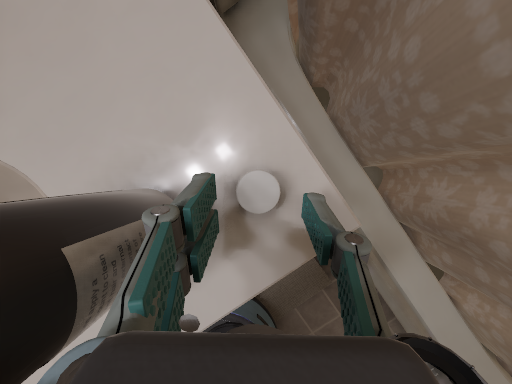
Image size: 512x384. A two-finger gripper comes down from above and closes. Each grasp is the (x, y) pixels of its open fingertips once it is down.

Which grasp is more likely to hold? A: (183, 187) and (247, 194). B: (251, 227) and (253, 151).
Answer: B

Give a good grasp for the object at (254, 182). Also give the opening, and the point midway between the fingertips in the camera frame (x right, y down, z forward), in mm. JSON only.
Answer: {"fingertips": [[227, 185], [290, 195]], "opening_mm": 54, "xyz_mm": [2, -1, 183]}

